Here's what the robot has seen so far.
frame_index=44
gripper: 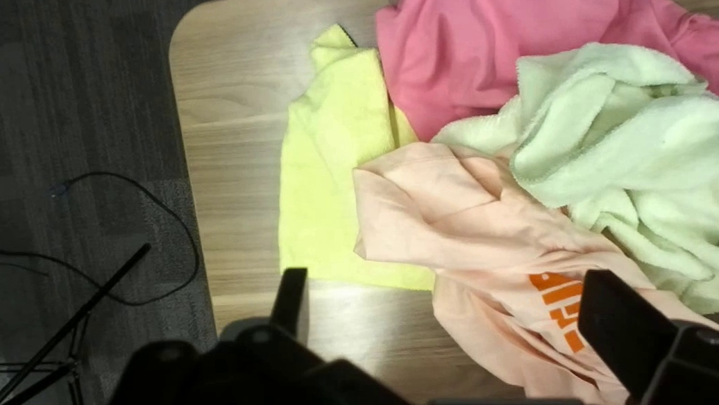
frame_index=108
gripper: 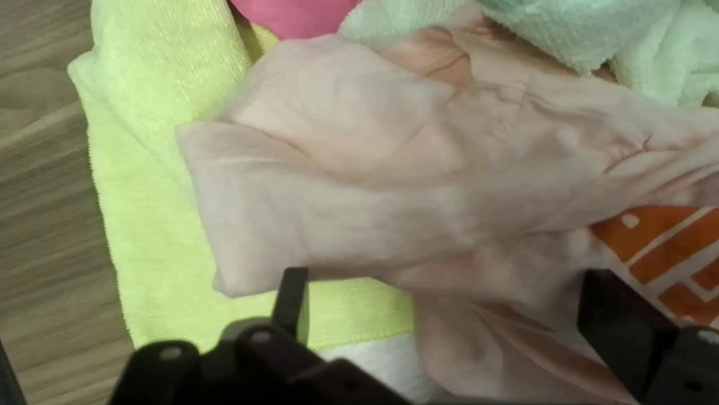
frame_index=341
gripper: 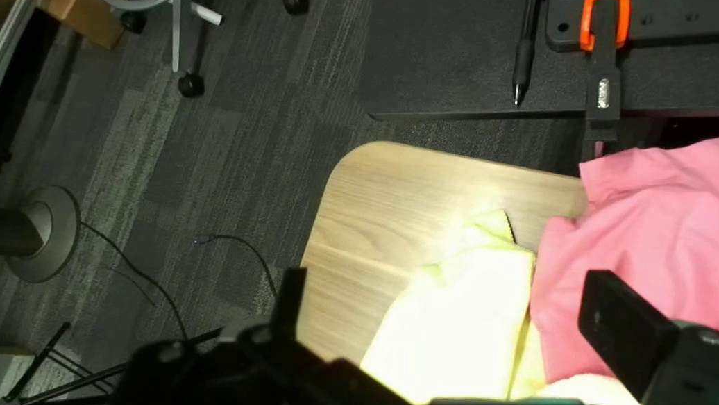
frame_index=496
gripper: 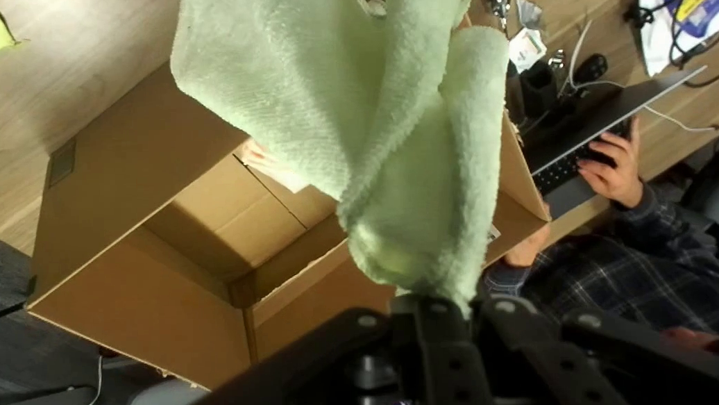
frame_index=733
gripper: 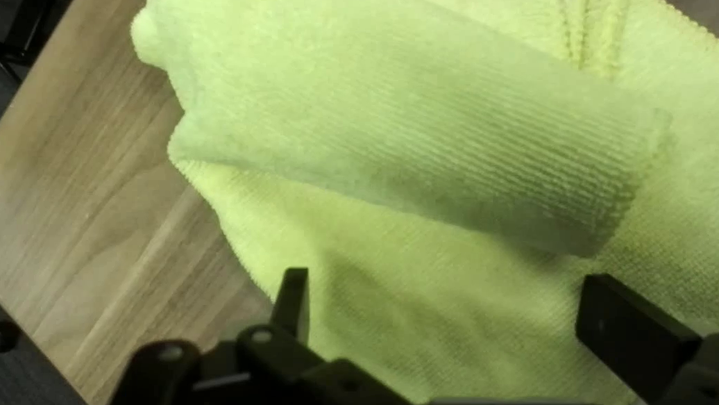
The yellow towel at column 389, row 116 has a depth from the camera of 13.8 cm.
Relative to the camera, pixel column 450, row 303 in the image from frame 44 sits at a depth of 43.9 cm.
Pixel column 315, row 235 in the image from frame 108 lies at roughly 16.1 cm from the camera.
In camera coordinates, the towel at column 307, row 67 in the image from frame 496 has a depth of 16.0 cm.
